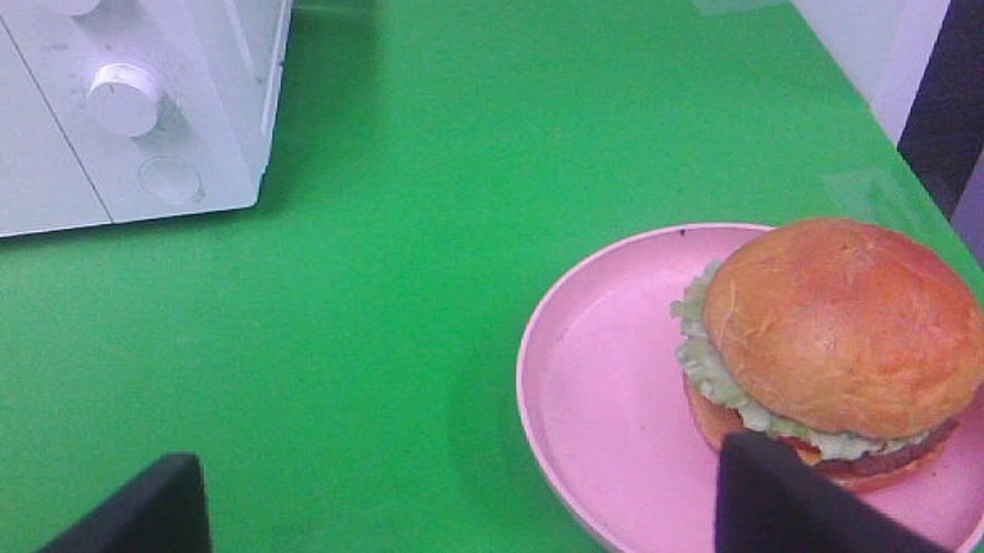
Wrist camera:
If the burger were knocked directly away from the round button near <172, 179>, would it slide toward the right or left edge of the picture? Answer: right
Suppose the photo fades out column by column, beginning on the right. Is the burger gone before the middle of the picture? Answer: yes
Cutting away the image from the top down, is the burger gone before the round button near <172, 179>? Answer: no
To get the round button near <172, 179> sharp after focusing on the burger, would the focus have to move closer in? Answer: no
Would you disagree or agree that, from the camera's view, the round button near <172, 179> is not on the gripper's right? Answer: agree
